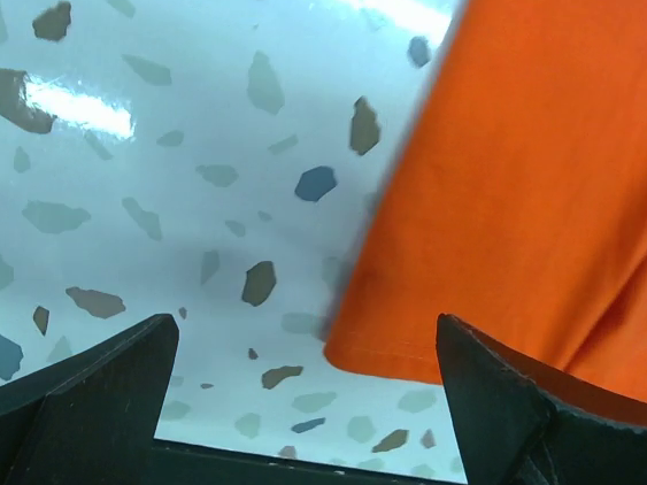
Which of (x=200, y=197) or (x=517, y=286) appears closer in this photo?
(x=200, y=197)

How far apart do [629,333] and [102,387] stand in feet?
0.709

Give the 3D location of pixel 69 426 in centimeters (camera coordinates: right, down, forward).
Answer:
(-4.9, 3.6, 8.6)

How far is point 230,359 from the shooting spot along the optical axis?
0.189 m

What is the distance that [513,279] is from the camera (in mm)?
190

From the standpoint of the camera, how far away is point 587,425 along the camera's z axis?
6.3 cm

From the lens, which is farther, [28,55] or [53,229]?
[53,229]

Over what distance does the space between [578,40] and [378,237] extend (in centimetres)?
9.8

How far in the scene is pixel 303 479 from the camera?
222mm

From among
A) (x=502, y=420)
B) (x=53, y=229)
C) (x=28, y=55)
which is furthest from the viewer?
(x=53, y=229)

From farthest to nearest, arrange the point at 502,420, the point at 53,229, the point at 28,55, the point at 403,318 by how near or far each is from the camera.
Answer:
the point at 403,318 > the point at 53,229 > the point at 28,55 > the point at 502,420

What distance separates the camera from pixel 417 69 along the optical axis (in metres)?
0.152

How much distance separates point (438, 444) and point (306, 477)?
0.070 meters

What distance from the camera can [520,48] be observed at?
0.153 meters

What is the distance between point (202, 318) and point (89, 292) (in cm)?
4.3

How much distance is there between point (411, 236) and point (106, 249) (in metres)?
0.114

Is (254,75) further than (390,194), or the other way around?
(390,194)

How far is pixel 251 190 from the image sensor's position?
16.1cm

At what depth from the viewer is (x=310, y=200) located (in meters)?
0.166

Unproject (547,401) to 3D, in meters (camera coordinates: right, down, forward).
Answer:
(0.039, 0.028, 0.077)

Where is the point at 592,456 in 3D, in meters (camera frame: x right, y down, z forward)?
(0.038, 0.030, 0.062)

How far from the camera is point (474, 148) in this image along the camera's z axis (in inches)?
6.50
